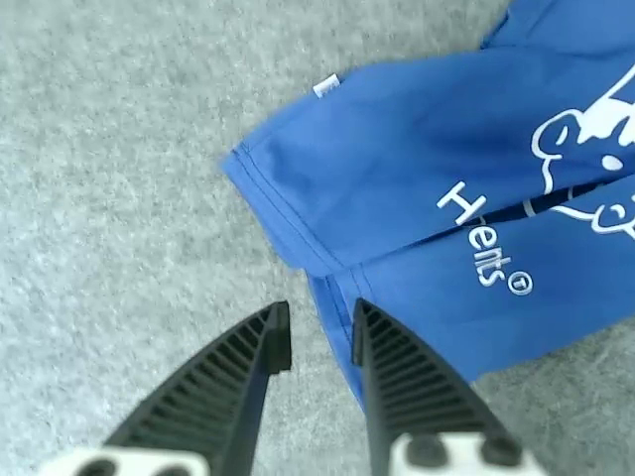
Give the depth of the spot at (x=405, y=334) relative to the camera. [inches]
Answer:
That's 4.5 inches.
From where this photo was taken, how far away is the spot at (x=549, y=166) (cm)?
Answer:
The camera is 22.0 centimetres from the spot at (x=549, y=166).
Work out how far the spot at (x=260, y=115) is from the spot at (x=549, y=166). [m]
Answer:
The distance is about 0.144 metres.
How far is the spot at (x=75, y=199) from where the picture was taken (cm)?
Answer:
I'd say 23.8 centimetres.
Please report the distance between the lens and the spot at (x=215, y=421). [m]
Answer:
The spot at (x=215, y=421) sits about 0.087 metres away.
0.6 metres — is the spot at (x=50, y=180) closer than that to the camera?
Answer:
yes
